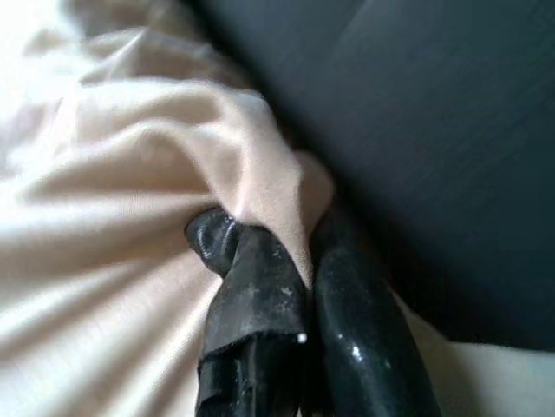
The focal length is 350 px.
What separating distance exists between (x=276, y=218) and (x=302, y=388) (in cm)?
3.0

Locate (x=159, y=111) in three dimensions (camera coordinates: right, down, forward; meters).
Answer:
(-0.035, -0.027, 0.103)

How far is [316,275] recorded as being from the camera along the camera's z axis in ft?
0.203

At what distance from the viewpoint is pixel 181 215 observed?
103 millimetres

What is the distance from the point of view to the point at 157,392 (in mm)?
89

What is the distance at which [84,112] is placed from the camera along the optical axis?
4.48 inches

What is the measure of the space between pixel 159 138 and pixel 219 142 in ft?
0.069

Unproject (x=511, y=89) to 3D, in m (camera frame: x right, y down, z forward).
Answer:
(0.084, -0.041, 0.125)

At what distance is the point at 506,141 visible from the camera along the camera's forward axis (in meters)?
0.132

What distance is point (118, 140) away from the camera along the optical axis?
0.101m

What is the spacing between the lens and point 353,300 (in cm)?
5.6

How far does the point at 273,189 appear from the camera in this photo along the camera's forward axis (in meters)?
0.070

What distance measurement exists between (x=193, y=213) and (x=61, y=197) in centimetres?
4.2

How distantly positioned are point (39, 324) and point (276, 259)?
0.263ft

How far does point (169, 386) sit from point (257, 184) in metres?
0.059

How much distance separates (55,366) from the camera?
93 millimetres

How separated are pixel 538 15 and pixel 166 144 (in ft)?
0.404

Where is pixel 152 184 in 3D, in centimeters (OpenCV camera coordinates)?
(-3.8, -0.6, 10.5)
